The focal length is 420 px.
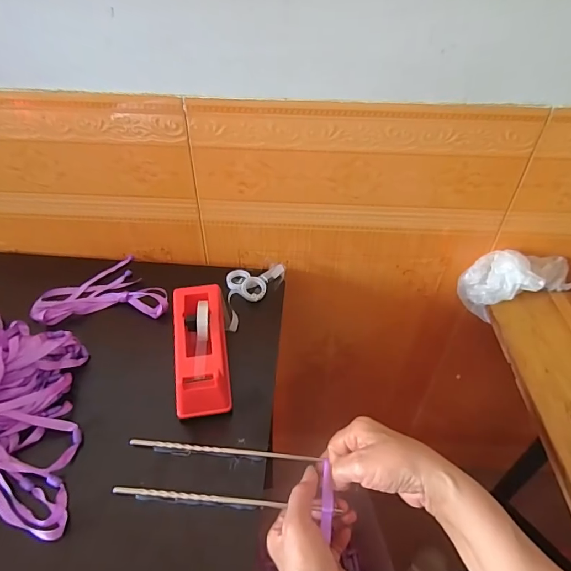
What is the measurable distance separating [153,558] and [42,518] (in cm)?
11.5

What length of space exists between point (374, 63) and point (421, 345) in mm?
547

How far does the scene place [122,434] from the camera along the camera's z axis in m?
0.468

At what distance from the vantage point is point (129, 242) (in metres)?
0.688

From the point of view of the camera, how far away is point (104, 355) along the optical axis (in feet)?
1.786

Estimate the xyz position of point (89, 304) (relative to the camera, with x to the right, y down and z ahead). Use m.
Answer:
(-0.283, 0.027, 0.602)

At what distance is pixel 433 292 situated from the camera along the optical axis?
72.1cm

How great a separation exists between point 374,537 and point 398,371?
0.392 meters

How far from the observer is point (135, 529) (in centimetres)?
39.3

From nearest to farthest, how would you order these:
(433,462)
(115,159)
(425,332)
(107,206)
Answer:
(433,462)
(115,159)
(107,206)
(425,332)

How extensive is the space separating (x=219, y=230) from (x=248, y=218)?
52 mm

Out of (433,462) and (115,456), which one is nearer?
(433,462)

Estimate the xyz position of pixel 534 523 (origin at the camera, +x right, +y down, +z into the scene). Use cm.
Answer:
(55.0, 52.6, 93.9)

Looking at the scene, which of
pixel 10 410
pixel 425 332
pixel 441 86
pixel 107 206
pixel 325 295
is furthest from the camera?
pixel 425 332

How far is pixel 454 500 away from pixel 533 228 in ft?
1.482

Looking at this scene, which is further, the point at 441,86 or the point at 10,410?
the point at 441,86

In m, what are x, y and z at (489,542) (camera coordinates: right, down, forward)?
(0.156, 0.196, 0.324)

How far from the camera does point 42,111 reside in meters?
0.534

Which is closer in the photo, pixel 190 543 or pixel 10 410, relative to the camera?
pixel 190 543

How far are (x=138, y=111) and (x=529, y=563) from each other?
0.604 m

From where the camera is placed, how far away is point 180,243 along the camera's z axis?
678 mm

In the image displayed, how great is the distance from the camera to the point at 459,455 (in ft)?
3.216

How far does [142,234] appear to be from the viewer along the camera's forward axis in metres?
0.678
